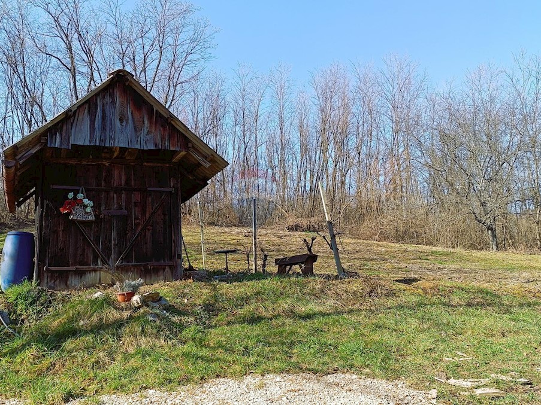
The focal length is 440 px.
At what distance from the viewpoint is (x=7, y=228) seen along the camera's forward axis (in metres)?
24.6

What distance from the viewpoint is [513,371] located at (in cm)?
493

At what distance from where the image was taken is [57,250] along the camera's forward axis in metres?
7.92

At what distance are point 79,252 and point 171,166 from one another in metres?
2.42

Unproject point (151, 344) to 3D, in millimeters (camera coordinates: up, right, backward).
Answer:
(-1839, -1539, -5574)

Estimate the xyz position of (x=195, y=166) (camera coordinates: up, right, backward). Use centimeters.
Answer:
(78, -160, -923)

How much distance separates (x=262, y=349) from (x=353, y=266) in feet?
29.5

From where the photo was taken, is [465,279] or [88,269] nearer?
[88,269]

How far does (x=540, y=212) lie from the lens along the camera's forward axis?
80.0 ft

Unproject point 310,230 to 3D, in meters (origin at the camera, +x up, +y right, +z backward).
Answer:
(-1.75, 2.48, -27.27)

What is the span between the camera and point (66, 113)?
7.37 metres

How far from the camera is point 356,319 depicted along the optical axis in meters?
7.07

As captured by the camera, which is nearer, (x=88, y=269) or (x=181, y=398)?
(x=181, y=398)

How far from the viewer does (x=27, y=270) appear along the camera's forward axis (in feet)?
25.7

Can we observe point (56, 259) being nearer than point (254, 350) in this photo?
No

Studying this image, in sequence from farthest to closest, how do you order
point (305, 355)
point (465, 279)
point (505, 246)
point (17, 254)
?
point (505, 246)
point (465, 279)
point (17, 254)
point (305, 355)

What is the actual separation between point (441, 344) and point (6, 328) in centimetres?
596

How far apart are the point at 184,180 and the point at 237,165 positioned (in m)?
24.2

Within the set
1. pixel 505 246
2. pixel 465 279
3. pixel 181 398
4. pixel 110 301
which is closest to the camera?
pixel 181 398

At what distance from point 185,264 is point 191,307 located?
21.0ft

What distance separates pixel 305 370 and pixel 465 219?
22.0 m

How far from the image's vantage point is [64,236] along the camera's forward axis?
798 centimetres

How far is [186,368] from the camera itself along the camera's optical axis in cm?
490
